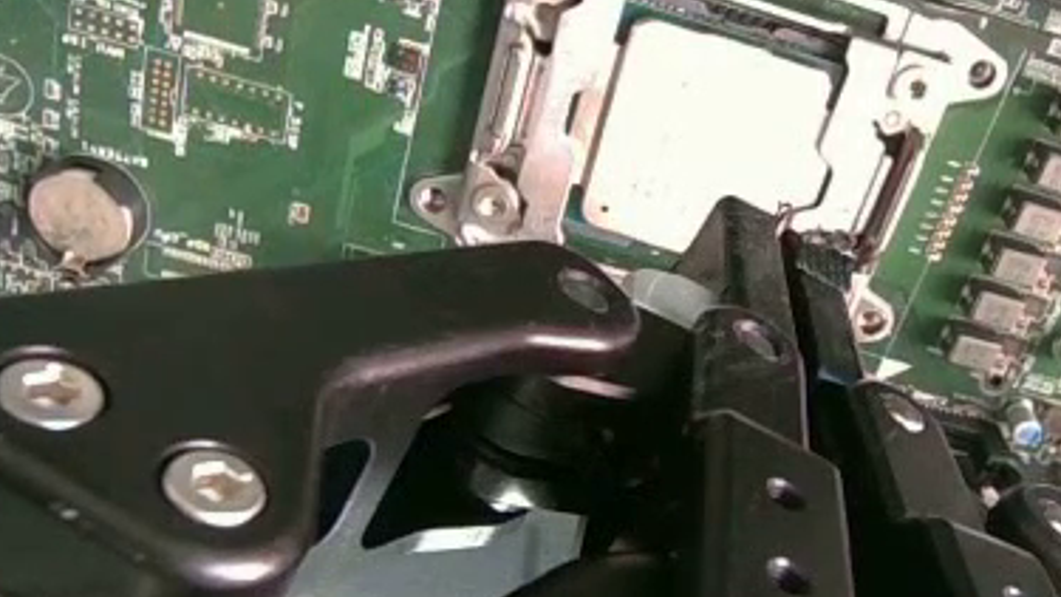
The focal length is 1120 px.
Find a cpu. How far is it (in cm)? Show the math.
Position in the image: (700, 134)
Edge pixels: (603, 117), (821, 177)
Size in pixels = √((821 − 603)² + (177 − 117)²) = 226 px
Real size ≈ 4.3 cm
Distance = focal length × real size / size in pixels = 1120 × 4.3 / 226 = 21.3 cm
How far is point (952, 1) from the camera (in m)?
0.20
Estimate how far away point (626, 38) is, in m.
0.20
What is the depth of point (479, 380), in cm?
10.2
